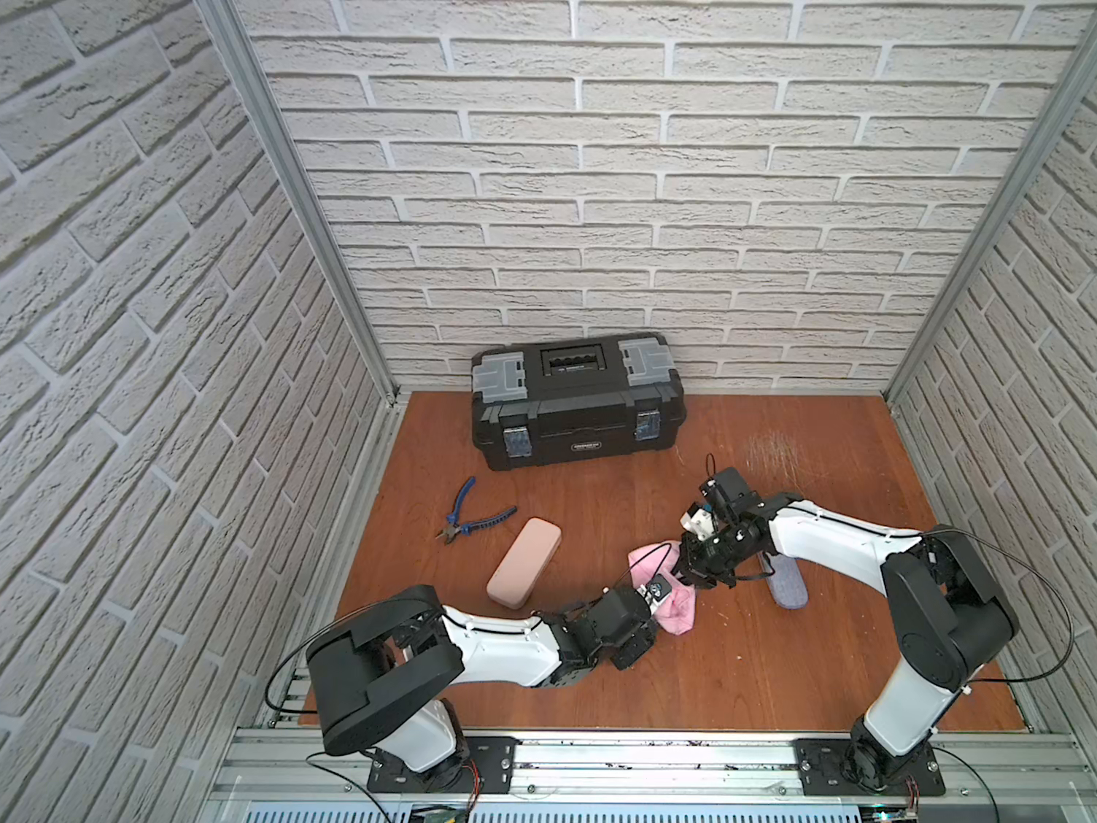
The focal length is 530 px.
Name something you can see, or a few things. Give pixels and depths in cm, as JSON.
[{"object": "pink eyeglass case", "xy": [518, 578], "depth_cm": 91.8}, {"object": "black plastic toolbox", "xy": [541, 400], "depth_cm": 97.2}, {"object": "blue handled pliers", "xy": [454, 527], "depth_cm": 98.5}, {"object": "aluminium mounting rail", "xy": [1016, 770], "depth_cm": 77.3}]
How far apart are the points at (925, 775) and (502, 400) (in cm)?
87.6
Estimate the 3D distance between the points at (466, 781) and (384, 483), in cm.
57.2
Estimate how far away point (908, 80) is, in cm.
77.9
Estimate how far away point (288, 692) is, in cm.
84.1
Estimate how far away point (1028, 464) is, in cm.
86.0
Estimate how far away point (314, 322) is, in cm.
96.4
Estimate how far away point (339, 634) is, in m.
0.47
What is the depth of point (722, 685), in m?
0.83
